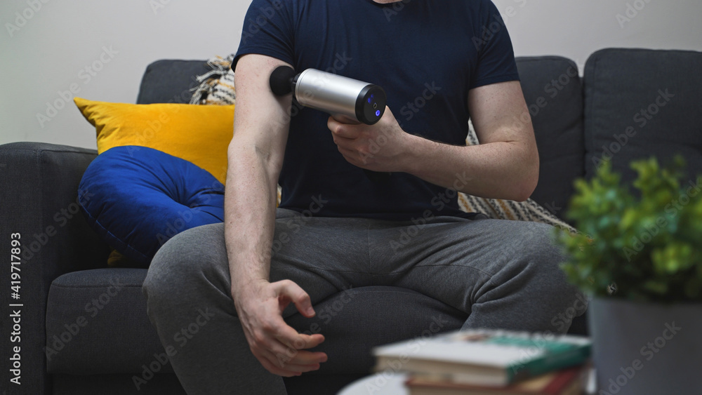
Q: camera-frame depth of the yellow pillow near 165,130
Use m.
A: About 1.718m
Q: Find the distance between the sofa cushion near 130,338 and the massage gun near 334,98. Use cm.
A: About 56.1cm
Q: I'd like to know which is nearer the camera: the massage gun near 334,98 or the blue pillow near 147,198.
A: The massage gun
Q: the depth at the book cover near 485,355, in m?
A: About 0.757m
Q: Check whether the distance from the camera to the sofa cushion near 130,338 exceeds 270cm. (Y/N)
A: N
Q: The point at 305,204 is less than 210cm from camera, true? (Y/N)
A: Y
